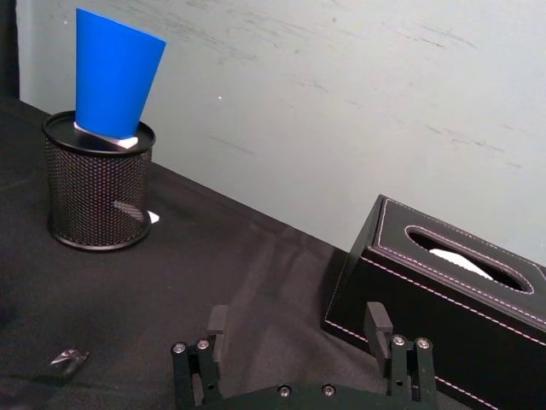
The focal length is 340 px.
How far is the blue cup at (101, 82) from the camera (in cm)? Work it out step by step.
True size ≈ 8.4 cm
Endpoints: (85, 130), (122, 23)
Size in pixels = √((122 − 85)² + (130 − 23)²) = 113 px
Depth = focal length × true size / size in pixels = 340 × 8.4 / 113 = 25.3 cm
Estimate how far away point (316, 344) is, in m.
0.283
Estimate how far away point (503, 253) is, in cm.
32.7
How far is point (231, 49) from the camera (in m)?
0.661
